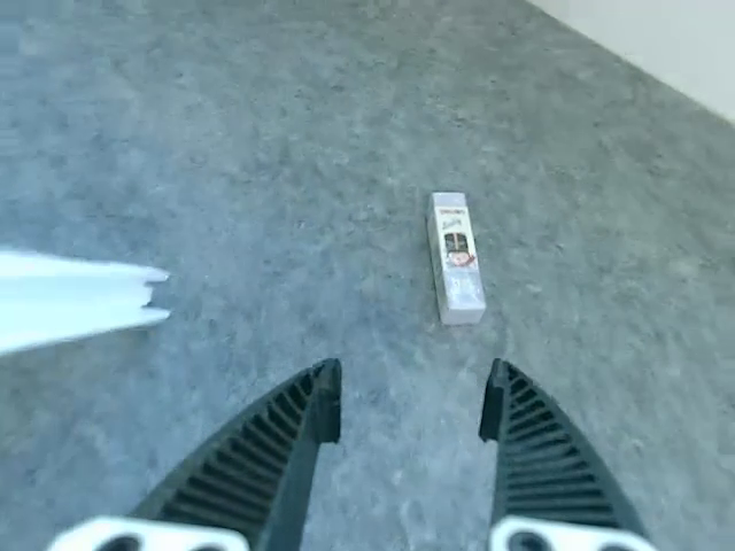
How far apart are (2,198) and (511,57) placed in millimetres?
286

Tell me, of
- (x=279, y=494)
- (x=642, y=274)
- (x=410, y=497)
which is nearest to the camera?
(x=279, y=494)

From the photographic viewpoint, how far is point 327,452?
19.0cm

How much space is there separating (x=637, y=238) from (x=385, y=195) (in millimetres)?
126

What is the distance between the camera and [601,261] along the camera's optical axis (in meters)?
0.247

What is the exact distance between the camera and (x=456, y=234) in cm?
23.2

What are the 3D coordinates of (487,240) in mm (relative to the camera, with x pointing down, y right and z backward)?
(-17, 51, -248)

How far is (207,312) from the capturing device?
21.6 cm

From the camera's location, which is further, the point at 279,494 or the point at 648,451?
the point at 648,451

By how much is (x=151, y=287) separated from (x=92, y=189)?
66mm

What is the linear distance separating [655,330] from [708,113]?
0.534ft

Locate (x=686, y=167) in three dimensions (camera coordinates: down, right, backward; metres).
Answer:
(-0.060, 0.167, -0.285)

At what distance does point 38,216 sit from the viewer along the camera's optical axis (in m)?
0.236

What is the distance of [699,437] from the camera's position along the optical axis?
20.7 centimetres

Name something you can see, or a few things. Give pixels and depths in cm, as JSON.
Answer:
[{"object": "small white eraser-like bar", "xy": [456, 273], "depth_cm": 22.2}]

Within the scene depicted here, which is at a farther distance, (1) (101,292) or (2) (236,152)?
(2) (236,152)

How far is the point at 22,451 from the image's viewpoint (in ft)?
0.602

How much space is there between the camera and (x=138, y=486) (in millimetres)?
180
